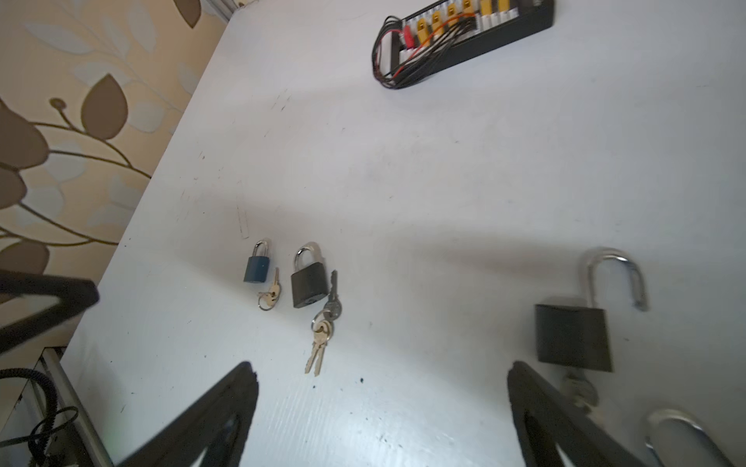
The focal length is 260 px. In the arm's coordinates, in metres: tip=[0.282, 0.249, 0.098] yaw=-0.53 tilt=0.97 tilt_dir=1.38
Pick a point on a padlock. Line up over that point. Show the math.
Padlock: at (309, 284)
Where the gripper would land: (441, 366)
Gap right in the image ≈ -0.107 m
Gap up in the image ≈ 0.058 m
Image right, in the arm's axes = (cos(yaw), sin(yaw)) = (cos(-0.53), sin(-0.53)) = (0.863, -0.506)
Image up, in the arm's axes = (-sin(yaw), cos(yaw)) = (0.506, 0.863)
Move = gap right × image right + gap up × image up = -0.107 × (0.863, -0.506) + 0.058 × (0.506, 0.863) = (-0.063, 0.104) m
Target = tip + move = (0.282, 0.249) + (-0.063, 0.104) = (0.219, 0.353) m
Distance to move = √((-0.063)² + 0.104²) = 0.122 m
Already lined up (within 0.02 m)? 0.122 ≥ 0.02, so no
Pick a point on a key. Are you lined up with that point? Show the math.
Key: at (270, 295)
Where the gripper would land: (441, 366)
Gap right in the image ≈ -0.161 m
Gap up in the image ≈ 0.055 m
Image right, in the arm's axes = (cos(yaw), sin(yaw)) = (cos(-0.53), sin(-0.53)) = (0.863, -0.506)
Image up, in the arm's axes = (-sin(yaw), cos(yaw)) = (0.506, 0.863)
Move = gap right × image right + gap up × image up = -0.161 × (0.863, -0.506) + 0.055 × (0.506, 0.863) = (-0.111, 0.129) m
Target = tip + move = (0.282, 0.249) + (-0.111, 0.129) = (0.171, 0.378) m
Distance to move = √((-0.111)² + 0.129²) = 0.170 m
Lined up (within 0.02 m)? 0.170 ≥ 0.02, so no
